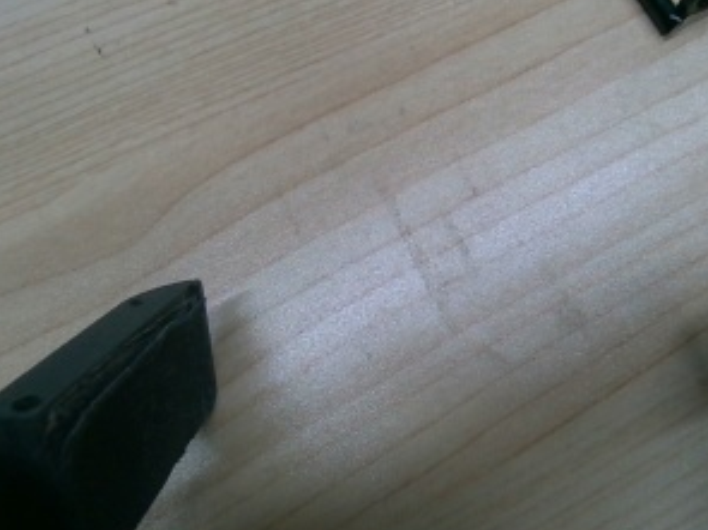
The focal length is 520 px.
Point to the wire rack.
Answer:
(687, 3)

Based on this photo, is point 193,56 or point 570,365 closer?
point 570,365

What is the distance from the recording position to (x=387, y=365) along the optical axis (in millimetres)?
101

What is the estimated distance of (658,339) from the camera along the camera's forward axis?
95 mm

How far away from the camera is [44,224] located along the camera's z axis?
0.380ft

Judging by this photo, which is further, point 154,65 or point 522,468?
point 154,65

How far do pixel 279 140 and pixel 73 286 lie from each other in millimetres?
52

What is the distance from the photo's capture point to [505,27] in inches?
4.47

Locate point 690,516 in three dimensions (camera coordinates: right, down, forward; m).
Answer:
(0.061, 0.046, 0.088)

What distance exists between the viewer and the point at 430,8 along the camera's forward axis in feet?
0.383

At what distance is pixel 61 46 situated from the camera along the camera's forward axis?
12.5cm

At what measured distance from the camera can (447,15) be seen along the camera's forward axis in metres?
0.116

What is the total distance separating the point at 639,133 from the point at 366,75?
0.197 feet

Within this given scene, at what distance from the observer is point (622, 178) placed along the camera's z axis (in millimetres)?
103

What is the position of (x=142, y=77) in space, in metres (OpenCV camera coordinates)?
(-0.046, -0.041, 0.121)

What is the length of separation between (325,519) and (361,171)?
0.225 feet
